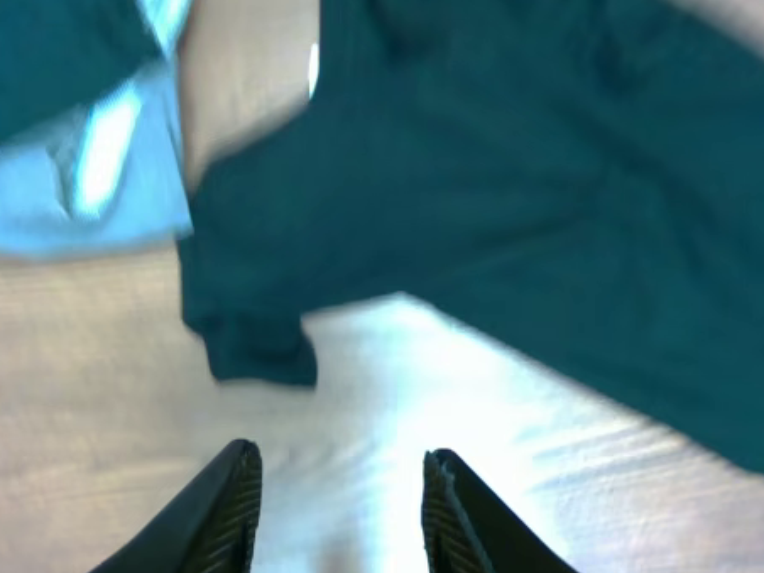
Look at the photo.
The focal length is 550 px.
Q: fingertips to the dark fabric @ (32,36), full move in tool frame pls
[m] A rough figure will do.
A: left: 0.19 metres, up: 0.06 metres, forward: 0.29 metres
Q: How far apart are the jaw tips and the dark cloth @ (551,166), in m? A rough figure will do.
A: 0.39 metres
